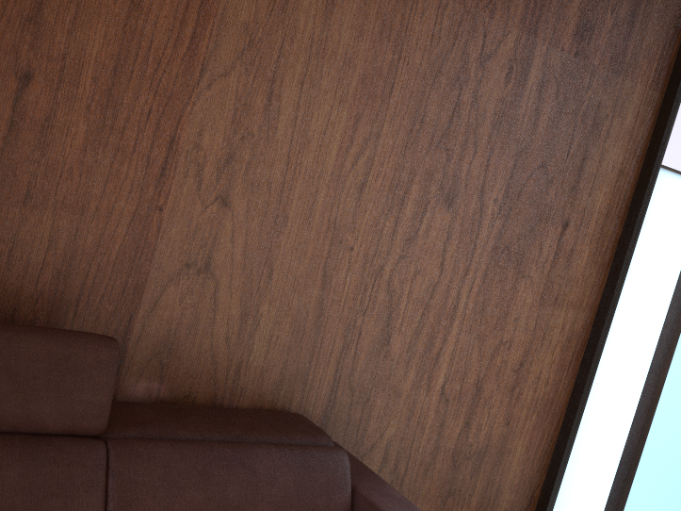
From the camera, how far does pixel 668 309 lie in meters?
2.77

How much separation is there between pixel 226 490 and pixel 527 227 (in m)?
1.32

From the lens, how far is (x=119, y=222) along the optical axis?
75.8 inches

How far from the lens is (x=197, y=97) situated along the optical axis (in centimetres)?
195

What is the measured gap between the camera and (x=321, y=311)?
2312 mm

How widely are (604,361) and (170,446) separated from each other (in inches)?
66.3

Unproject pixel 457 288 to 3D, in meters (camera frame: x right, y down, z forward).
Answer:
(0.36, 0.10, 2.57)

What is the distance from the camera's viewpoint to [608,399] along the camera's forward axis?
9.52 feet

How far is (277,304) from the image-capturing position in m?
2.23

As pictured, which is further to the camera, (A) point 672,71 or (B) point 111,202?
(A) point 672,71

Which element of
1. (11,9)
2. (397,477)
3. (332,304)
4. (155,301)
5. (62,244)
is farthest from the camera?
(397,477)

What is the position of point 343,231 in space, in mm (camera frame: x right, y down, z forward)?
(7, -66, 2284)

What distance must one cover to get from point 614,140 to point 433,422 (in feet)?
3.62

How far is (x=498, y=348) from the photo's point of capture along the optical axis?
2740mm

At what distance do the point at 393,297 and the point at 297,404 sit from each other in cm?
41

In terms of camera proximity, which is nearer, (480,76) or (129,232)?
(129,232)

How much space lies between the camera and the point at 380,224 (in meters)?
2.35

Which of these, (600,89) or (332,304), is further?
(600,89)

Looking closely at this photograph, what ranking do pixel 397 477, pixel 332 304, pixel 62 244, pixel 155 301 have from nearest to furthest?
pixel 62 244
pixel 155 301
pixel 332 304
pixel 397 477

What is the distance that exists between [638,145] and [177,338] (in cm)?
172

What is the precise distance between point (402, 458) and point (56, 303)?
1232 mm

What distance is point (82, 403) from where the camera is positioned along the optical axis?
173 centimetres

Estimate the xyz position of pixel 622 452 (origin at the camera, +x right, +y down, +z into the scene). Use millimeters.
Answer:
(930, 648, 2828)
